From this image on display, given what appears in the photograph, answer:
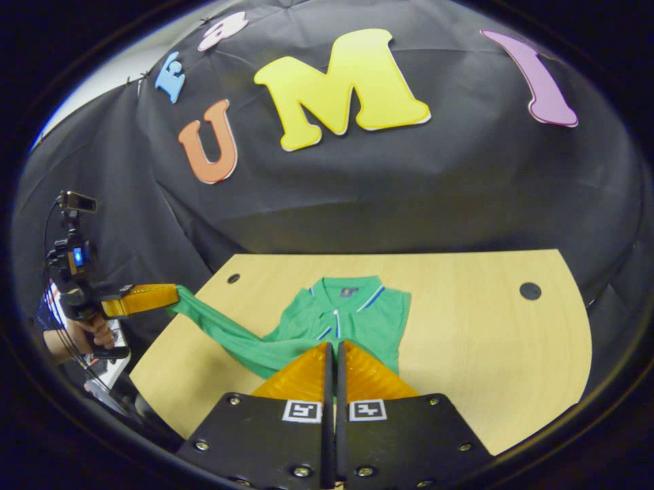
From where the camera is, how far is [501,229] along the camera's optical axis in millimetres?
388

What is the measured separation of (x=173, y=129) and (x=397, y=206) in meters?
0.880

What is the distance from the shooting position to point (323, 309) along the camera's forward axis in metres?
0.463

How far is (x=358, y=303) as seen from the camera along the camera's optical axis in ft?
1.474

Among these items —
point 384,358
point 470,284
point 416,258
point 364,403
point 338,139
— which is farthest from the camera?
point 416,258

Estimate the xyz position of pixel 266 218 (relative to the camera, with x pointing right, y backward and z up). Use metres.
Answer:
(-0.191, -0.660, 0.096)

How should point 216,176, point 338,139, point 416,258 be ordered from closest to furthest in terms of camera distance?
point 338,139
point 416,258
point 216,176

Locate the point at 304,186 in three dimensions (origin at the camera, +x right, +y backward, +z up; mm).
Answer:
(-57, -534, 170)

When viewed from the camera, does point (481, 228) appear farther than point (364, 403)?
Yes

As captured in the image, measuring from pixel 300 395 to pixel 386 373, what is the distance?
46 mm

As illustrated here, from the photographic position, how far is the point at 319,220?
1.926ft

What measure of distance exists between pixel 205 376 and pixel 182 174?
803 millimetres

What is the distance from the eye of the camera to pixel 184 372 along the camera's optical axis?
0.369 meters

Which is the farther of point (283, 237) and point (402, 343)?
point (283, 237)

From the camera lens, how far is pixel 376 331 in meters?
0.366

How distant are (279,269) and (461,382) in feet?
1.937

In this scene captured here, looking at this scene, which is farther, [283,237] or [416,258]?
[283,237]

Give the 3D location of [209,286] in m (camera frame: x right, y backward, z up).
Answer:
(-0.435, -0.706, -0.172)

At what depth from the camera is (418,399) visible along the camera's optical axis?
5.8 cm

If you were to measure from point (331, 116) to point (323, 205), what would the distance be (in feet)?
0.829

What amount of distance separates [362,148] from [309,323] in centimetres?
43.6

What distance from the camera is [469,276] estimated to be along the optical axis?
40.3 centimetres

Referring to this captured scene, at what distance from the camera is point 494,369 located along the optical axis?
0.205 m
